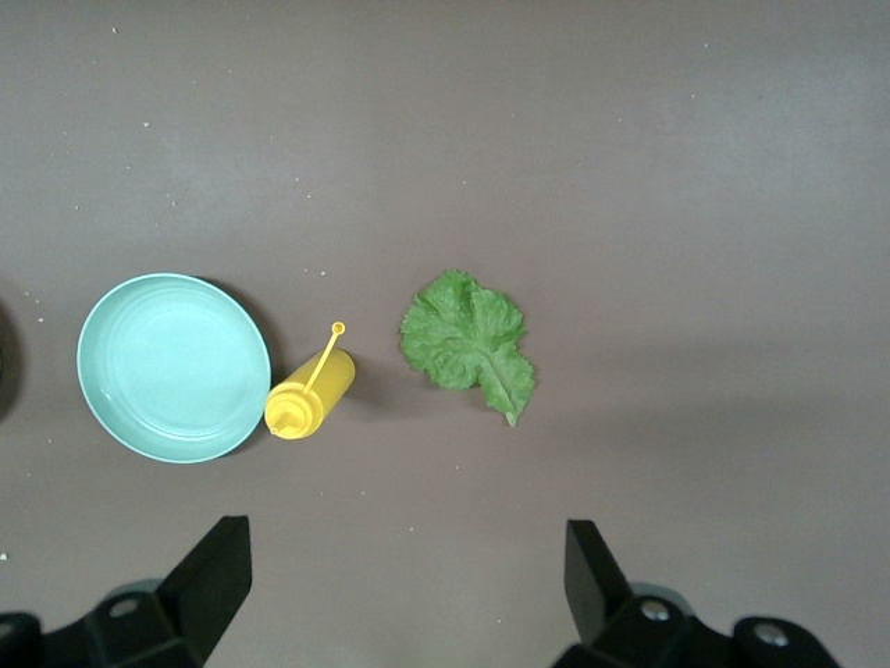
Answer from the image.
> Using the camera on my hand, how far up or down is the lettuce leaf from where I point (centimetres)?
up: 2.4 cm
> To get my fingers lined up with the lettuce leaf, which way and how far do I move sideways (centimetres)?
right: 2.8 cm
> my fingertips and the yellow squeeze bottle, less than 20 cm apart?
no
